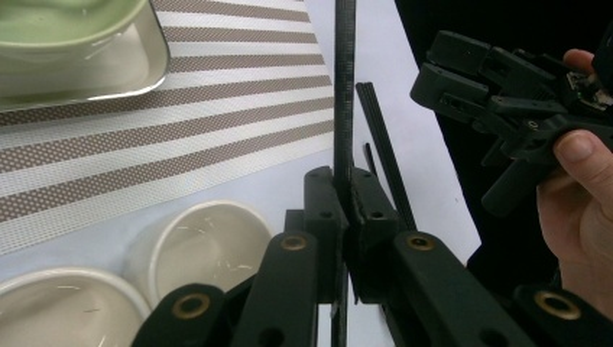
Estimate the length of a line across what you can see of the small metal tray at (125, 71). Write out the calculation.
Real size: about 8.5 cm
Edge pixels: (17, 109), (163, 40)
Apparent size = sqrt((163 - 17)^2 + (109 - 40)^2) = 161 px
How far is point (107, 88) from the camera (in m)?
0.182
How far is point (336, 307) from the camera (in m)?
0.093
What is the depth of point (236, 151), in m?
0.234
